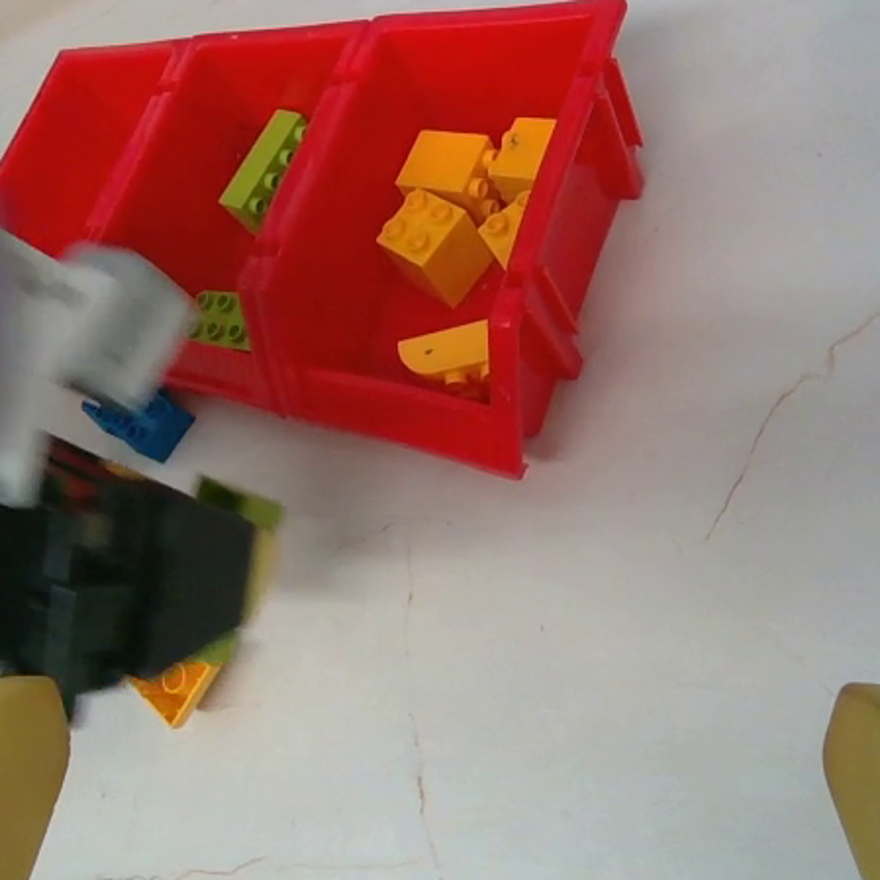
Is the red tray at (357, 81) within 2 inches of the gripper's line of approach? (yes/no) no
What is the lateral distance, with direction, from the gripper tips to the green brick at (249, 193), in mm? left by 104
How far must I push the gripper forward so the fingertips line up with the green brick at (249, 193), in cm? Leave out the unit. 35.8
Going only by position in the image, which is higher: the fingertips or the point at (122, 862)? the fingertips
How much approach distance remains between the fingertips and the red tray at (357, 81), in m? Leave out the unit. 0.302
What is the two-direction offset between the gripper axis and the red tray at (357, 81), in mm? left by 38, up by 63
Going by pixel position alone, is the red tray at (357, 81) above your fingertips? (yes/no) yes
